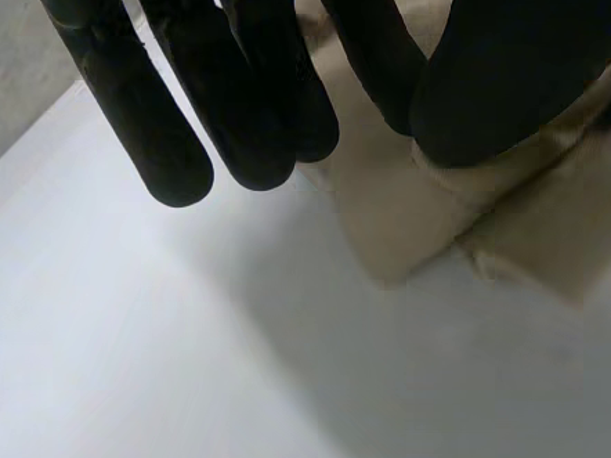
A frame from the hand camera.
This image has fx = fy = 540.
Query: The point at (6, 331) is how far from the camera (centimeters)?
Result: Approx. 26.5 centimetres.
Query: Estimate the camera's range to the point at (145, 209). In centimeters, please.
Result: Approx. 25.6 centimetres.
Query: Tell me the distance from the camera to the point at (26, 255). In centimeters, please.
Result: Approx. 31.3 centimetres.
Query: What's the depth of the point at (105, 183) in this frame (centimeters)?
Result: Approx. 30.9 centimetres.
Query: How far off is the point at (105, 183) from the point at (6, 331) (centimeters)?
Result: Approx. 9.2 centimetres.
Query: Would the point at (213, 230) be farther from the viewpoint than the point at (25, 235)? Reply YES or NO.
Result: NO.
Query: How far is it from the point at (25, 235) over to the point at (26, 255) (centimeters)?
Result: Approx. 2.8 centimetres.
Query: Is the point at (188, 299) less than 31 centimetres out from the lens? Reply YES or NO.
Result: YES.
